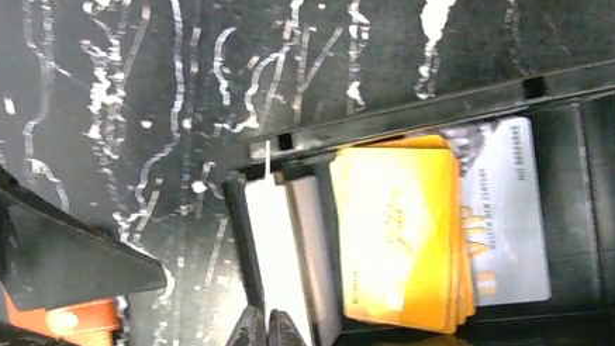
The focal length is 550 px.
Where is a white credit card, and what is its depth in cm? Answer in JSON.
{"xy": [493, 149], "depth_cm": 24.9}
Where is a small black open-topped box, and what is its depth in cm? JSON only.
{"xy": [597, 345], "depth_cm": 22.4}
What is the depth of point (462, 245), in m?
0.258
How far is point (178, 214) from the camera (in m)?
0.327
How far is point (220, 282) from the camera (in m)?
0.327
